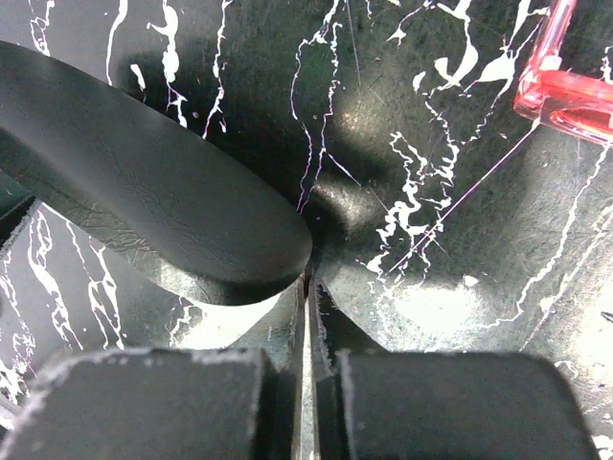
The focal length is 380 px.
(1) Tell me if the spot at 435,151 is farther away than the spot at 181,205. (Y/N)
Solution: Y
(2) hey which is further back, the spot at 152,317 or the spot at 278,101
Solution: When the spot at 152,317 and the spot at 278,101 are compared by camera distance, the farther is the spot at 152,317.
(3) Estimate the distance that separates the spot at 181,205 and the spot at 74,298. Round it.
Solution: The segment joining the spot at 181,205 and the spot at 74,298 has a length of 0.20 m.
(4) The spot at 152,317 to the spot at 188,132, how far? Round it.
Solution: distance from the spot at 152,317 to the spot at 188,132 is roughly 0.14 m
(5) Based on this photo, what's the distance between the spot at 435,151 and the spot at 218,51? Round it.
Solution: The segment joining the spot at 435,151 and the spot at 218,51 has a length of 0.09 m.
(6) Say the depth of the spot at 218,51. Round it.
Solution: The spot at 218,51 lies at roughly 0.15 m from the camera.
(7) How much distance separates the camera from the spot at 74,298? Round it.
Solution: From where the picture was taken, the spot at 74,298 is about 0.25 m away.
